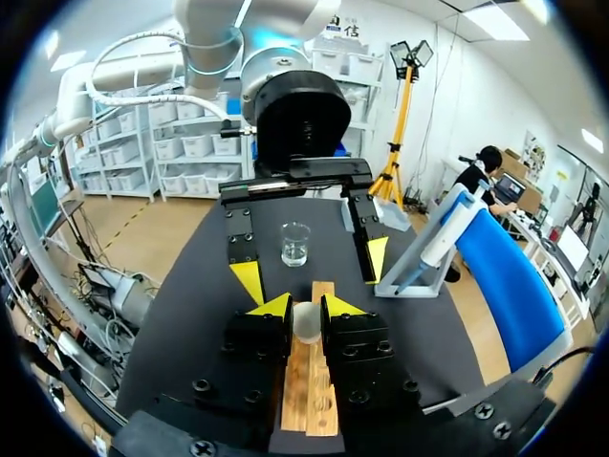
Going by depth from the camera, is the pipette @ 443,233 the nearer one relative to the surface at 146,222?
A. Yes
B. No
A. Yes
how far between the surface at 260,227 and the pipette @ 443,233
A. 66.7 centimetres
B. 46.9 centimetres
B. 46.9 centimetres
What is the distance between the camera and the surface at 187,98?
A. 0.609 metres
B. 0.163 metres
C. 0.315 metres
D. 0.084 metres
B. 0.163 metres
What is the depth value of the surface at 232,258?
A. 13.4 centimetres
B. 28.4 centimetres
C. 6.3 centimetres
A. 13.4 centimetres
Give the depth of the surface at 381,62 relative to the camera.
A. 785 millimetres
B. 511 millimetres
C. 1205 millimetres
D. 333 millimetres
C. 1205 millimetres
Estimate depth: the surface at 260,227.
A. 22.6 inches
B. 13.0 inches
A. 22.6 inches
